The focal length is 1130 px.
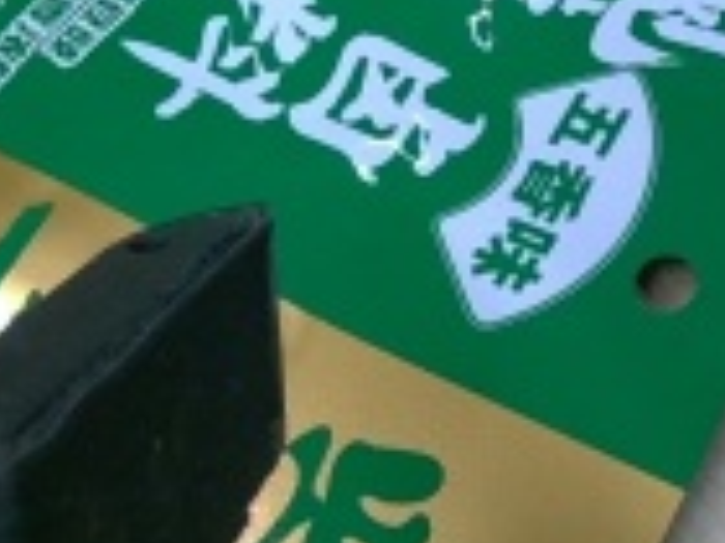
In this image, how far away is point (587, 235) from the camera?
0.144 m

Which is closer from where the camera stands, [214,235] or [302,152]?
[214,235]

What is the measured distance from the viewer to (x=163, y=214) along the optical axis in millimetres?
157

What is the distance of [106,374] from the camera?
74 millimetres

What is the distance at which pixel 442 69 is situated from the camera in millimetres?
159

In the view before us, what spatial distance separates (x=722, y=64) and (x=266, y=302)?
0.083 metres

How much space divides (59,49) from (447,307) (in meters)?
0.070

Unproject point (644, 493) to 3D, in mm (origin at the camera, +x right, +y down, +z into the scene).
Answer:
(33, 26, 130)

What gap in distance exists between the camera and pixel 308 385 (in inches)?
5.70

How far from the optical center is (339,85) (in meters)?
0.161

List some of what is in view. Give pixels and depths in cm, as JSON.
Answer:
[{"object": "large snack bag", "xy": [334, 18], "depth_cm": 16.6}]

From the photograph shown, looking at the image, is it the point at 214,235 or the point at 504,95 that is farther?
the point at 504,95

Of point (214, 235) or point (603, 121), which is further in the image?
point (603, 121)

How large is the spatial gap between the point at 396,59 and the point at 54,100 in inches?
1.84

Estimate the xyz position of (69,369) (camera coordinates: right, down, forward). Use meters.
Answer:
(-0.017, 0.006, 0.074)

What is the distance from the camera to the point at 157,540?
8.2 centimetres

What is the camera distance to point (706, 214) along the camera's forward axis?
0.462 feet
